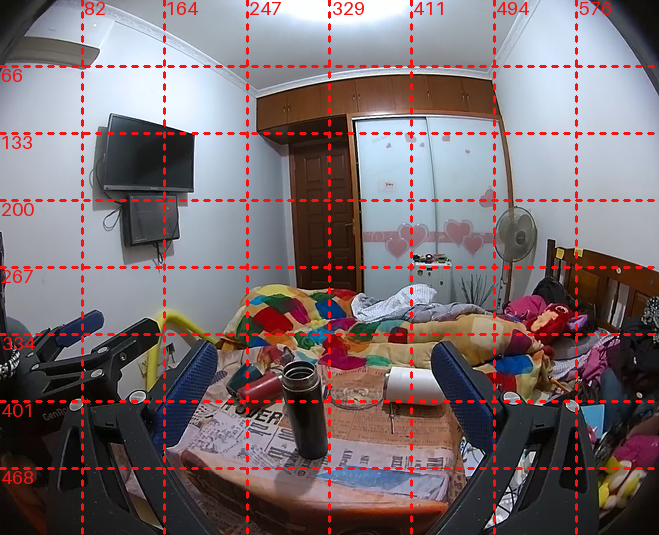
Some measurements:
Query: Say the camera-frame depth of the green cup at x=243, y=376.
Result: 0.59 m.
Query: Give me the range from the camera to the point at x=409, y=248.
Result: 2.30 m.
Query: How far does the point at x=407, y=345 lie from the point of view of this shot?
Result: 0.89 m.
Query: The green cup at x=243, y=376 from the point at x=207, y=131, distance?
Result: 1.96 m.
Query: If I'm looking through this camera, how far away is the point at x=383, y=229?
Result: 2.35 m.
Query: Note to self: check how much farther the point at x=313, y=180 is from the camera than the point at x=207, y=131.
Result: 1.35 m.
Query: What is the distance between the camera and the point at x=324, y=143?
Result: 2.93 m.
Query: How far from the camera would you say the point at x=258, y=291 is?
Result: 1.38 m.
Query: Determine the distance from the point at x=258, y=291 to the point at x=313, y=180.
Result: 2.13 m.
